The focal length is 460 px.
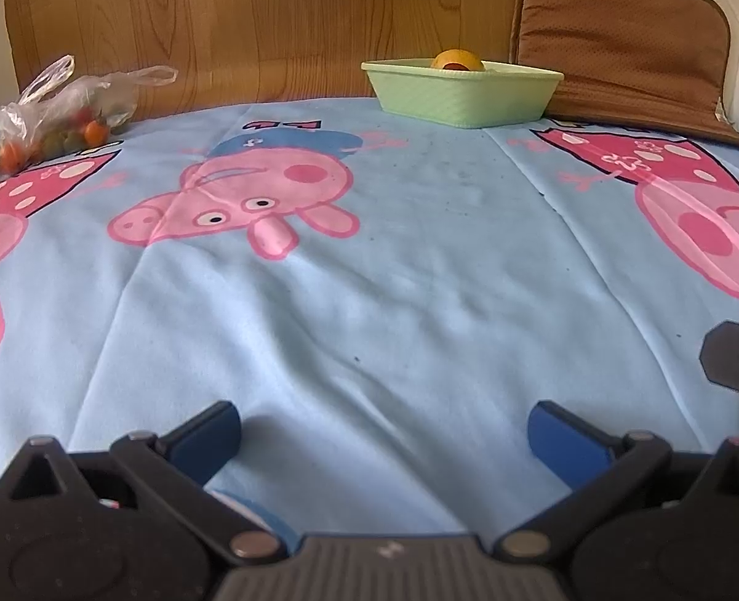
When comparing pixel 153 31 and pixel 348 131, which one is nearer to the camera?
pixel 348 131

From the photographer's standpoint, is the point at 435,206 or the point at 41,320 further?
the point at 435,206

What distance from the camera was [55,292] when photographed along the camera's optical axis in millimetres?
208

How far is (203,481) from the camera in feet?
0.373

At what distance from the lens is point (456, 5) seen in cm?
50.0

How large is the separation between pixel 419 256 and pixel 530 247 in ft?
0.193

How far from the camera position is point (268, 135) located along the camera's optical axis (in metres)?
0.386

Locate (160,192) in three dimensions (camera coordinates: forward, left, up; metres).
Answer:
(0.296, 0.149, 0.076)

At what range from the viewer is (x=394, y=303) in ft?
0.633

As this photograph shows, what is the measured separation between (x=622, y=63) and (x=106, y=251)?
659mm

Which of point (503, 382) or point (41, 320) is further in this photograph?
point (41, 320)

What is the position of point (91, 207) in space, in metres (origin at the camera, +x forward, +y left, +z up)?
(0.288, 0.205, 0.068)

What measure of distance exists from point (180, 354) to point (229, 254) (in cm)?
6.7

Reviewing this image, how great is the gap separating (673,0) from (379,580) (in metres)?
0.754

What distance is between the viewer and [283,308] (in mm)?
190

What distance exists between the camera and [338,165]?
0.316 metres

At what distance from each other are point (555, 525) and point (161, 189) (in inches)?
12.52

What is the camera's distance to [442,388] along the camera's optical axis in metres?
0.157

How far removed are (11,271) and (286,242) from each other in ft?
0.612

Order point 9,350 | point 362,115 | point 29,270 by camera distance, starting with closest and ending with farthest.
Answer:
point 9,350 < point 29,270 < point 362,115

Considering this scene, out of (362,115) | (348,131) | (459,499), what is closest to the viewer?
(459,499)

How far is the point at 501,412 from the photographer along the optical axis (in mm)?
148

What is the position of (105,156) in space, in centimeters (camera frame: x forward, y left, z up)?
(39.0, 26.7, 14.4)
